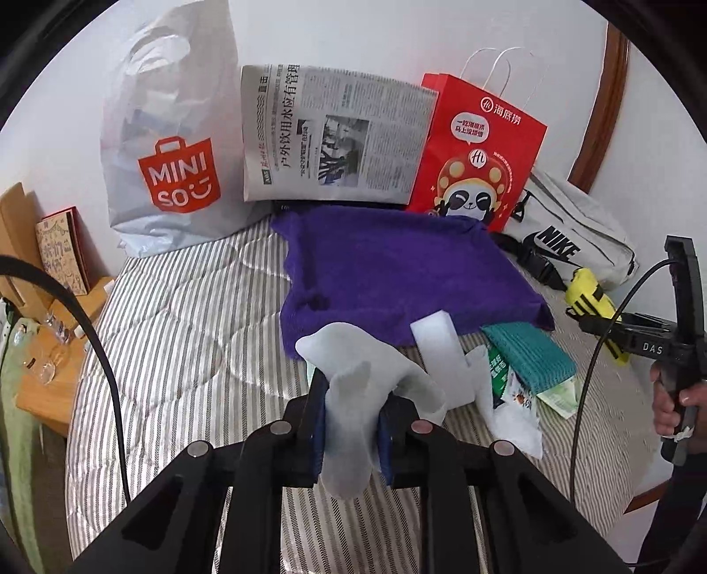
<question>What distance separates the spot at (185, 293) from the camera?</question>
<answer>approx. 27.3 cm</answer>
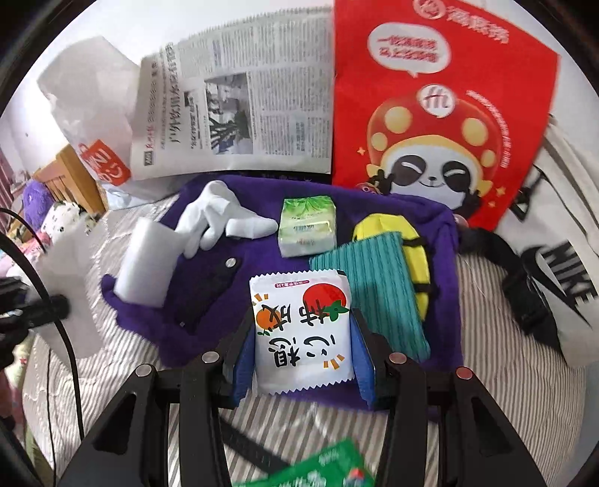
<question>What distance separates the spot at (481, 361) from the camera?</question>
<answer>approx. 15.8 cm</answer>
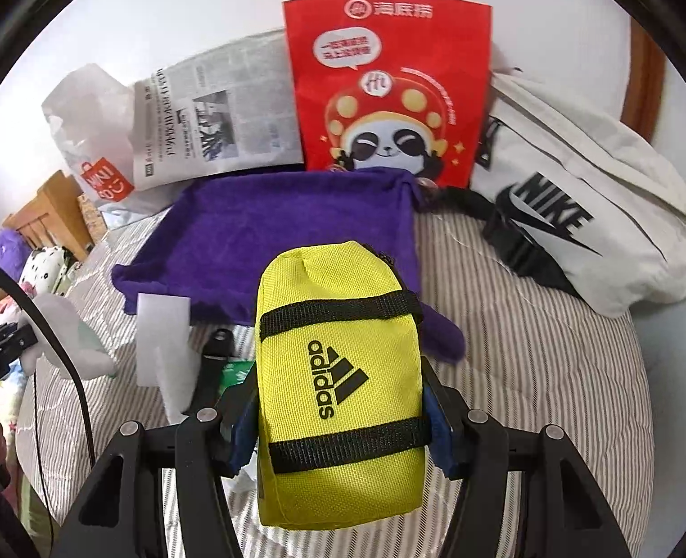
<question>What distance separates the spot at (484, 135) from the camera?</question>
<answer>approx. 27.3 cm</answer>
